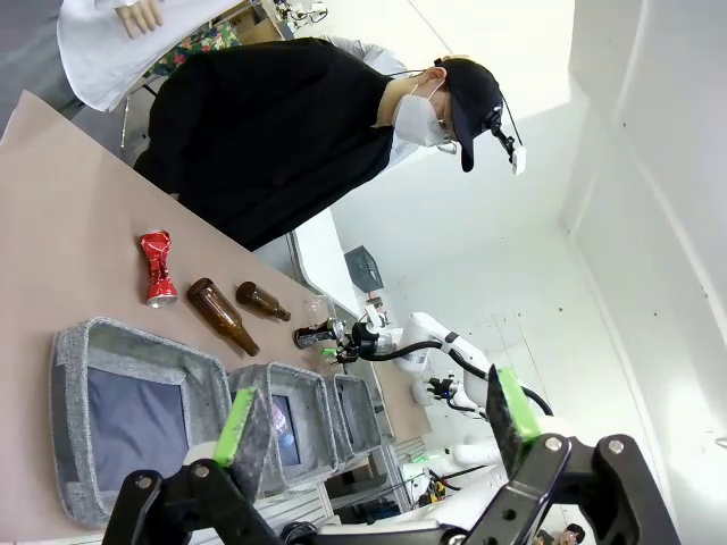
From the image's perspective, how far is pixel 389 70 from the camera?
50.85 inches

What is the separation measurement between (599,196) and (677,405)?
62.77 inches

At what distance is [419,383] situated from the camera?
3007mm

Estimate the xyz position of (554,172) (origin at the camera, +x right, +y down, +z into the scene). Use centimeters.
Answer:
(136.7, -76.5, 267.3)

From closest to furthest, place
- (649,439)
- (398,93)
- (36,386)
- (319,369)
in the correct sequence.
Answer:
1. (36,386)
2. (398,93)
3. (319,369)
4. (649,439)

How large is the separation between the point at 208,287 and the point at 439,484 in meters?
2.033

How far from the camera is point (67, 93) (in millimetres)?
613

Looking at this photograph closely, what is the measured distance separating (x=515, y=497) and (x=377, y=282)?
2.412m

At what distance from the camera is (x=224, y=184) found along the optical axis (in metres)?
0.856

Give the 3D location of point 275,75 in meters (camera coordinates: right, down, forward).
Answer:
(-0.175, -0.401, 0.732)

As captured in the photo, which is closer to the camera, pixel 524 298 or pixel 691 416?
pixel 691 416

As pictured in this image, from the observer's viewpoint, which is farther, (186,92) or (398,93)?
(398,93)

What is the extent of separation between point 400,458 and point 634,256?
1.945m

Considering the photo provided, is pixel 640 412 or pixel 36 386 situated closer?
pixel 36 386

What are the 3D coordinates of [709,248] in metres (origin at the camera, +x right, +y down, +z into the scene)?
(1.646, -0.146, 1.464)

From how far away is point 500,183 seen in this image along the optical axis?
2.702 m

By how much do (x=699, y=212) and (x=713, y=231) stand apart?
12.2 centimetres

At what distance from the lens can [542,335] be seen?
10.686 ft

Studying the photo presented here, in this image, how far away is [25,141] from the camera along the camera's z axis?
41.3 centimetres

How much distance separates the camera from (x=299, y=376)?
0.838 metres

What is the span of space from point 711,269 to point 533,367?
191.6 centimetres

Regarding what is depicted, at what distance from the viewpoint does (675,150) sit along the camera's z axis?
4.814 feet

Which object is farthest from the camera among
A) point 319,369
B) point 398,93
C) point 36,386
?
point 319,369
